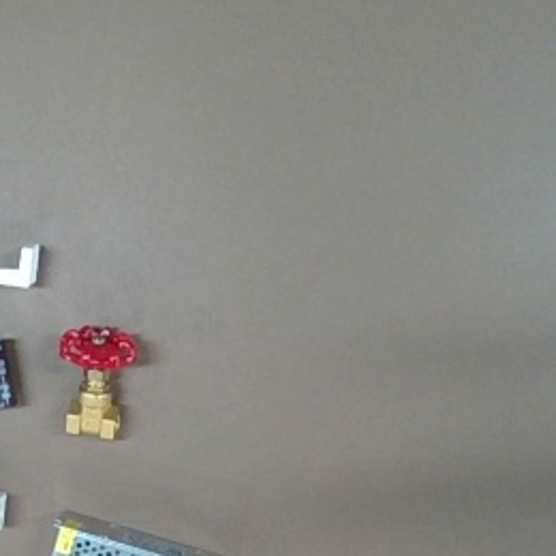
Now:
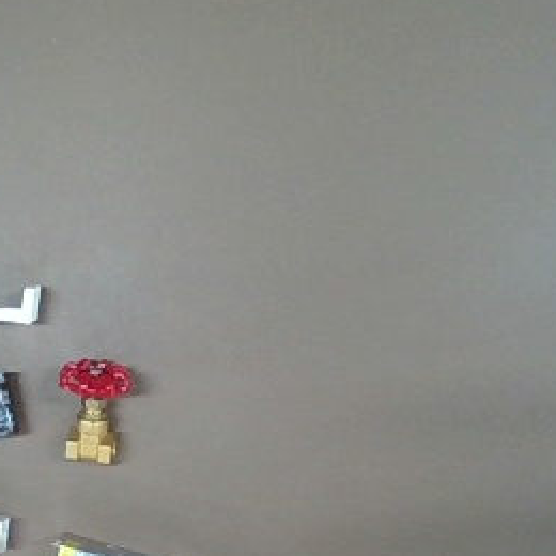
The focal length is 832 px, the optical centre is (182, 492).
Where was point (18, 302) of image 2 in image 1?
[15, 263]
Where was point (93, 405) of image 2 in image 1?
[96, 376]
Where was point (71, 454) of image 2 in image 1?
[72, 428]
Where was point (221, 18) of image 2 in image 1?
out of view
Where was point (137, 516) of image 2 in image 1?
[143, 494]
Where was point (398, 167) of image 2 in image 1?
[432, 117]
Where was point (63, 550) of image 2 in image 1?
[63, 531]
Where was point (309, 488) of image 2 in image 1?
[326, 467]
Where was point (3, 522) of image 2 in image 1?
out of view
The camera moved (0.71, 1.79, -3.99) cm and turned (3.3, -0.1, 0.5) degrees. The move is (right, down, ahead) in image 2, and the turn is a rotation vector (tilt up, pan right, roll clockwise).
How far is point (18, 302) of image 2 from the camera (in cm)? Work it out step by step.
Match in image 1: (15, 263)
Lens distortion: small
Corrected for the turn = (15, 263) rotated by (-3.3, 0.1, -0.5) degrees = (17, 315)
Disparity in y = 315 − 302 = 13 px
Pixels from centre = 315 − 492 = -177 px
Depth = (focal length × move down − pixels from centre × move ahead) ÷ disparity = (832 × 1.79 − (-177) × (-3.99)) ÷ 13 = (1489.28 − 706.23) ÷ 13 = 783.05 ÷ 13 = 60.2 cm
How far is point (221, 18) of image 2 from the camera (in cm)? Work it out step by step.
Match in image 1: out of view, so can't triangulate
Estimated depth ≈ 56.7 cm
